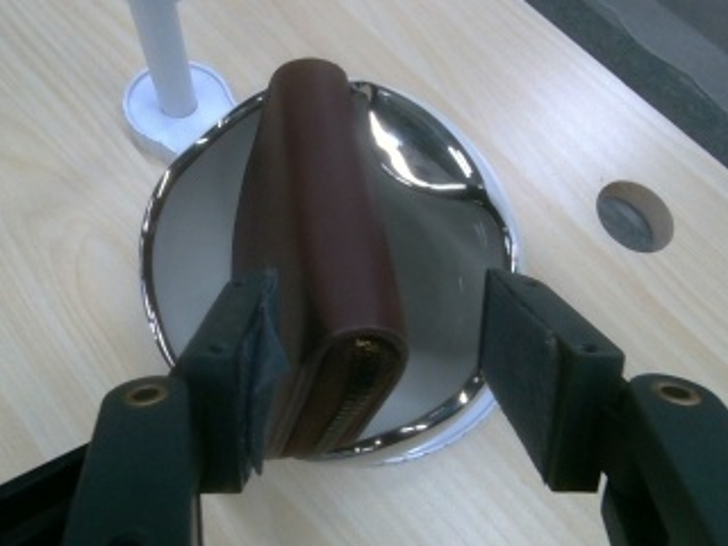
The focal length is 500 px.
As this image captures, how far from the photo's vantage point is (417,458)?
22.9 cm

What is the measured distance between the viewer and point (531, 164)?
0.304 meters

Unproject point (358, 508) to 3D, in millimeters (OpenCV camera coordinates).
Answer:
(-3, 104, 217)

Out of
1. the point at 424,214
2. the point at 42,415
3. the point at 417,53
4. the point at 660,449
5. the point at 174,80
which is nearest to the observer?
the point at 660,449

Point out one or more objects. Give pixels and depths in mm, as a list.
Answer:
- brown wallet [315,228]: 99 mm

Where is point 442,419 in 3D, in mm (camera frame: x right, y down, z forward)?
(23, 44, 150)

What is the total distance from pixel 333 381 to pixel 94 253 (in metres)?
0.197

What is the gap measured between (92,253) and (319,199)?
7.15 inches

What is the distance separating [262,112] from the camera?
153 mm

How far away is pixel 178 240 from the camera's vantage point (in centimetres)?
16.9

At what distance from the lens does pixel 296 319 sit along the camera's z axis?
0.090 meters

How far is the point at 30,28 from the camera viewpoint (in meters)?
0.284

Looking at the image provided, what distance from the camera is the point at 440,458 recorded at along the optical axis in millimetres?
231

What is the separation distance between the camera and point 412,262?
15.3 cm

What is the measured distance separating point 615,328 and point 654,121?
0.153m

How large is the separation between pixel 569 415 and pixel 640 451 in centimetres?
1.2

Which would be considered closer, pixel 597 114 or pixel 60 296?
pixel 60 296

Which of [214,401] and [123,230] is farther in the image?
[123,230]
